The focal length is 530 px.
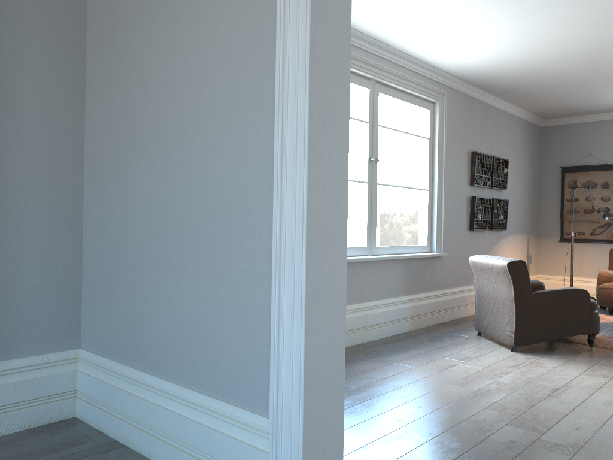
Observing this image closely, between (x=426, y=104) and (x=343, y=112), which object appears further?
(x=426, y=104)

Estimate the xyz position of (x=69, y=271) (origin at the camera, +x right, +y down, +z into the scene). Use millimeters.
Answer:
(-1277, 242, 2855)

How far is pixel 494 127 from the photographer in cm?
696

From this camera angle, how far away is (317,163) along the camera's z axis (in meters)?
1.82

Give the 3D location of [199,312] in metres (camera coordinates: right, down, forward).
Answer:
(-0.44, 0.35, 2.20)

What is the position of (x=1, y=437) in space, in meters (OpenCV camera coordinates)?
(-1.47, 1.02, 2.56)

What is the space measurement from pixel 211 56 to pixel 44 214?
1302 millimetres

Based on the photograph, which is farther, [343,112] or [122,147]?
[122,147]

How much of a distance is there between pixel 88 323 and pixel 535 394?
274 cm

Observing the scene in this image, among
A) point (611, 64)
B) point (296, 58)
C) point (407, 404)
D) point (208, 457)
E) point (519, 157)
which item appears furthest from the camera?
point (519, 157)

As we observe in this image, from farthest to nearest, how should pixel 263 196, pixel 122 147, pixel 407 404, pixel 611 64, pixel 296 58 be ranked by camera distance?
pixel 611 64
pixel 407 404
pixel 122 147
pixel 263 196
pixel 296 58

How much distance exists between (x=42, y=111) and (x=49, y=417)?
5.18ft

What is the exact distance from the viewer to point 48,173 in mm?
2767

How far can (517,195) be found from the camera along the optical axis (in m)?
7.58

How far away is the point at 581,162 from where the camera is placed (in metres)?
7.86

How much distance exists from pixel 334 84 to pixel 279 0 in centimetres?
34

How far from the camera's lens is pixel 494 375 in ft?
12.5

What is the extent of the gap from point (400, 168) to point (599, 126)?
1842 cm

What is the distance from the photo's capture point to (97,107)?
281 centimetres

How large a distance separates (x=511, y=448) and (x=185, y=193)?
1939mm

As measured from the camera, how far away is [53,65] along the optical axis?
278 cm

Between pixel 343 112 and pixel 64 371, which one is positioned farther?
pixel 64 371

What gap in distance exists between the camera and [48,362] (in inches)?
109
